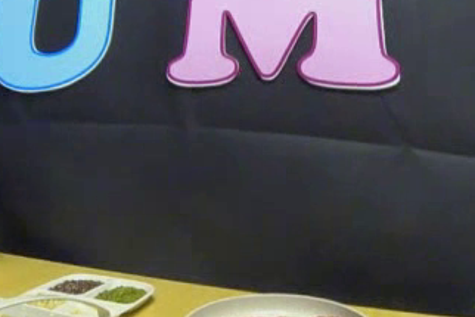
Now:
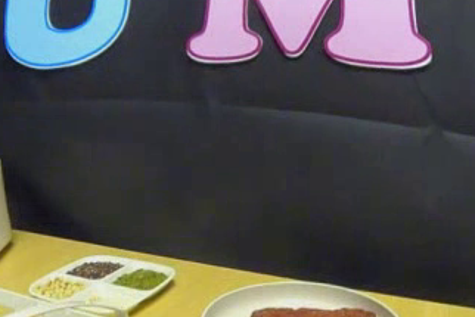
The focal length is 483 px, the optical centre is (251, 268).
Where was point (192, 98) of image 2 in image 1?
[171, 120]
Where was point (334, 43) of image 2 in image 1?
[307, 66]
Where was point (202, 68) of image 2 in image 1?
[181, 92]
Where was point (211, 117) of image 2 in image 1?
[189, 138]
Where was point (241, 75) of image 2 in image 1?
[218, 99]
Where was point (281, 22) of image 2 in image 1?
[256, 47]
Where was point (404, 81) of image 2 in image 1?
[374, 102]
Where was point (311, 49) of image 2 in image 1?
[285, 72]
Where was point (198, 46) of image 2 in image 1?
[177, 70]
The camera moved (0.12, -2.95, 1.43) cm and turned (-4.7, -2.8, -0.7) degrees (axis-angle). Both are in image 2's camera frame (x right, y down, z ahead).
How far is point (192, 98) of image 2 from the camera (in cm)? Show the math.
In image 1: (171, 120)
Lens distortion: too large to triangulate
Depth by eye ≈ 63.1 cm
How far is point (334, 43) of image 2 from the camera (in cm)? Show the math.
In image 1: (307, 66)
Lens distortion: too large to triangulate
Depth by eye ≈ 55.1 cm
